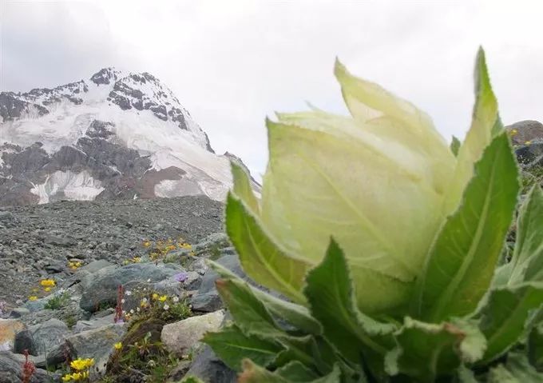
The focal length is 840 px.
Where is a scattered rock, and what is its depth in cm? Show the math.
Position in the image: (118, 277)
Opposite edges: (81, 297), (180, 266)
Size in the image = sqrt((180 - 81)^2 + (297 - 266)^2) = 104 px
Real size ≈ 45.0 cm
Depth = focal length * real size / size in the image = 840 * 45.0 / 104 = 363.5 cm
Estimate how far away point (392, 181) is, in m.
1.551
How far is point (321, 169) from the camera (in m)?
1.550
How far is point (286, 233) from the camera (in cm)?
156.4
